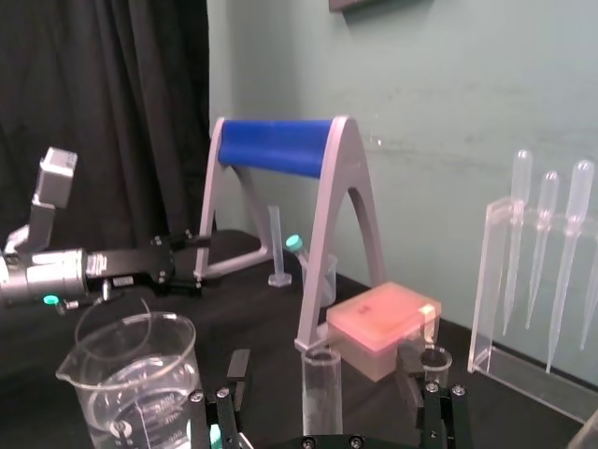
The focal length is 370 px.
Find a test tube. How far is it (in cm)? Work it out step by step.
Location: (278, 280)
Edge pixels: (279, 217), (279, 286)
Apparent size = 286 - 217 = 69 px
True size ≈ 11.9 cm
Depth = focal length * true size / apparent size = 370 * 11.9 / 69 = 63.8 cm
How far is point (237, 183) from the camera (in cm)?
145.8
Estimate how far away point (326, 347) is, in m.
0.46
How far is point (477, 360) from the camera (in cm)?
41.2
